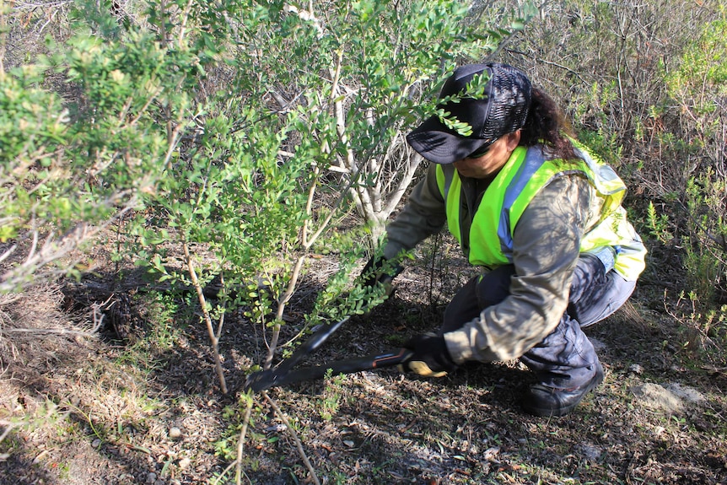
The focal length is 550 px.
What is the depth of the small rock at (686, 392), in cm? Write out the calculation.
Edge pixels: (665, 386), (705, 401)
Actual span ~ 20.8 cm
Apparent span = sqrt((705 - 665)**2 + (401 - 386)**2) = 43 px
Distance = focal length * actual span / apparent span = 550 * 20.8 / 43 = 266.0 cm
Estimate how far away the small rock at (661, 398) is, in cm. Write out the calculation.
Edge pixels: (631, 390), (683, 403)
Actual span ~ 25.9 cm
Apparent span = sqrt((683 - 631)**2 + (403 - 390)**2) = 54 px
Distance = focal length * actual span / apparent span = 550 * 25.9 / 54 = 263.8 cm
